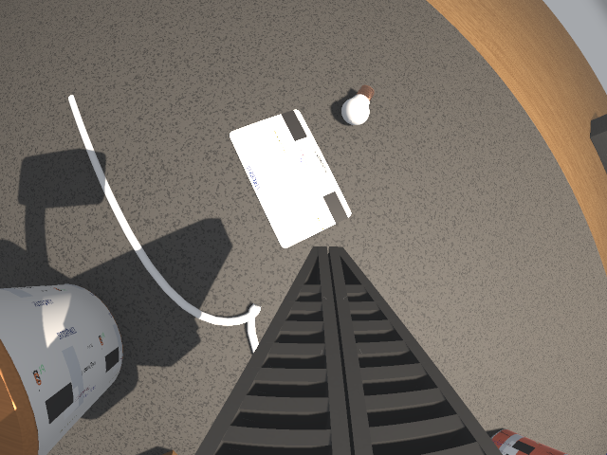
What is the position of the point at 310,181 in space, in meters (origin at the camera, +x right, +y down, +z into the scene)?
(0.005, -0.031, 0.198)

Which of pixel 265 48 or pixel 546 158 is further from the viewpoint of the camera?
pixel 546 158

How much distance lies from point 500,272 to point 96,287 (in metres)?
0.326

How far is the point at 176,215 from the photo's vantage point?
6.83 inches

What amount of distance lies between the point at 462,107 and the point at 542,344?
28.1 cm

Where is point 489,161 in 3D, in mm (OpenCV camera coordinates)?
(185, -65, 251)

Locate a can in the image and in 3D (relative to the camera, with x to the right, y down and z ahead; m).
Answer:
(52, 362), at (-0.093, 0.050, 0.075)

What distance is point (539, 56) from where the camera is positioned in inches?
62.32

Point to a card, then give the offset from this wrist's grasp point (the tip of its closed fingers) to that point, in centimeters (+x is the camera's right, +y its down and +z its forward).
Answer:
(289, 176), offset (-1.7, -4.8, 8.6)

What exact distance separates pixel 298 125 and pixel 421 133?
108mm

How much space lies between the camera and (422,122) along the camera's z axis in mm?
233

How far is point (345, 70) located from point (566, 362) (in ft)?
1.481

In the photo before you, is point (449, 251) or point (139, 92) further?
point (449, 251)

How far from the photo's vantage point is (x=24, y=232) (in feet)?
0.465

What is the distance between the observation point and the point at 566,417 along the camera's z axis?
25.9 centimetres

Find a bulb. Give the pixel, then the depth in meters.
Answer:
(358, 106), 0.194 meters

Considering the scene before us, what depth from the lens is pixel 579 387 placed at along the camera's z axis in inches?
10.75

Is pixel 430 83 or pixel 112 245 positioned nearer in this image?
pixel 112 245

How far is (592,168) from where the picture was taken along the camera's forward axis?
5.182 feet

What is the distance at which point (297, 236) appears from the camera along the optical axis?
0.190m
